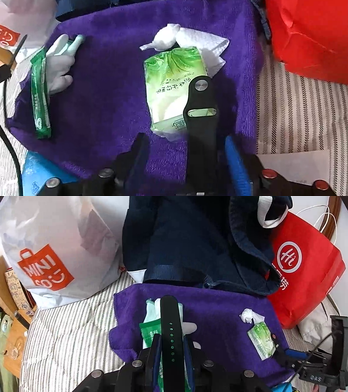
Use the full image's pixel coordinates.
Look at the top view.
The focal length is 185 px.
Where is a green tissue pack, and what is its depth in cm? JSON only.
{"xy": [171, 87], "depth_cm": 15.2}
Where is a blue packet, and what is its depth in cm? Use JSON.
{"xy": [43, 174], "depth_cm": 11.4}
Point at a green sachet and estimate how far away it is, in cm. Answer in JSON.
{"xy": [40, 93], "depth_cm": 20.0}
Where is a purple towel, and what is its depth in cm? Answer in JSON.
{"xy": [111, 81], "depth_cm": 21.0}
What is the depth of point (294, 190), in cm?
6.8
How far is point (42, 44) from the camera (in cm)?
32.7
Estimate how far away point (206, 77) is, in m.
0.151
